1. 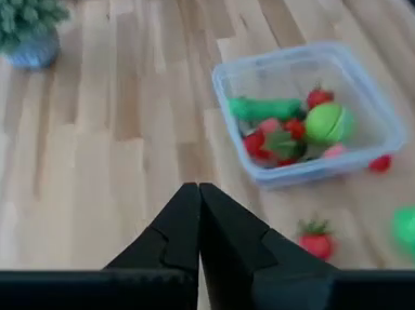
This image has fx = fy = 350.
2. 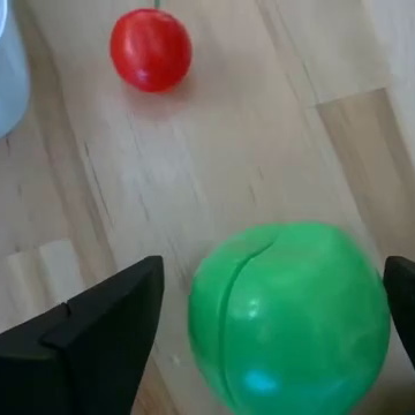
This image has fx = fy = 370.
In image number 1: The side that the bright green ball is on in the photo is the right.
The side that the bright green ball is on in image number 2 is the right.
